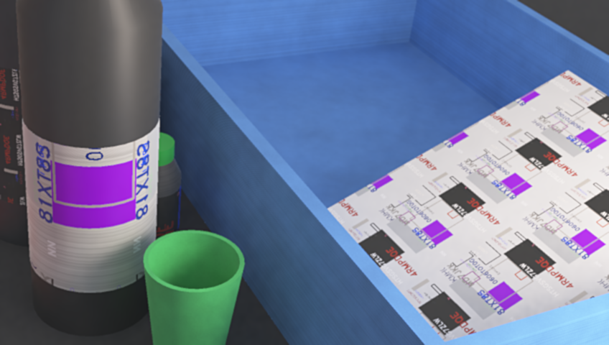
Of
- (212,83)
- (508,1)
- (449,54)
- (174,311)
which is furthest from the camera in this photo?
(449,54)

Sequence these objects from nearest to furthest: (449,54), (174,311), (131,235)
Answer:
(174,311) < (131,235) < (449,54)

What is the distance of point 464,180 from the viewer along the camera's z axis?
29.07 inches

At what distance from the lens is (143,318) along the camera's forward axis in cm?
67.5

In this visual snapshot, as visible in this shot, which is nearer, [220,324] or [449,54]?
[220,324]

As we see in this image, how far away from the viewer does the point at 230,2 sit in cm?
100.6

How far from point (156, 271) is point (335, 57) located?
0.533m

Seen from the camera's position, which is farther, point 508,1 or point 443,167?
point 508,1

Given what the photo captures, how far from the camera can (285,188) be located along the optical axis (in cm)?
63.1

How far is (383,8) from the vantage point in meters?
1.109

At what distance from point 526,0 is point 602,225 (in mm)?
726

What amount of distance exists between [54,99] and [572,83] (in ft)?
1.494

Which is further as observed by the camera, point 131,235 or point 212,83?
point 212,83

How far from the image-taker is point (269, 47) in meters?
1.061

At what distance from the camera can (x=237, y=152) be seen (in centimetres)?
69.6

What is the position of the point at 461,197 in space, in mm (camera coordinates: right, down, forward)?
(123, 20, 726)

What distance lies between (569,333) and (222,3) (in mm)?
590

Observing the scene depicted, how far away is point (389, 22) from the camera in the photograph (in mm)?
1125

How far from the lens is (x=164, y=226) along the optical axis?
2.389 ft

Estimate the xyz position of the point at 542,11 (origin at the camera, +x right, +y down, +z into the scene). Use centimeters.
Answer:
(33.8, -22.9, 131.0)

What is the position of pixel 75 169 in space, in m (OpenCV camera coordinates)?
(-0.144, -0.002, 0.579)

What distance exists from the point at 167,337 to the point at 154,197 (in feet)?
0.320

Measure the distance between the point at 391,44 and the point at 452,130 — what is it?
0.214m
